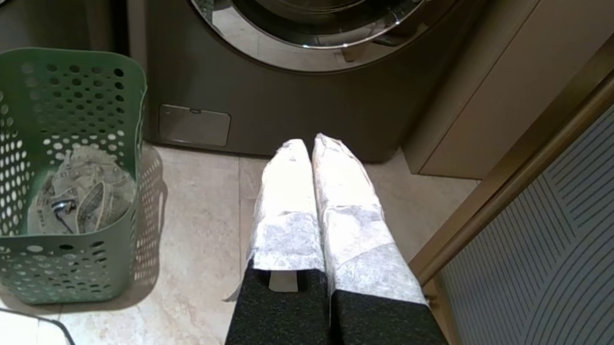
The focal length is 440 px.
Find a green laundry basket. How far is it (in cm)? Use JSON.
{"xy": [56, 99], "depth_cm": 86.5}
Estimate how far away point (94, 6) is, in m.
0.823
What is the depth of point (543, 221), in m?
0.640
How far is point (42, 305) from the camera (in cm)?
81.0
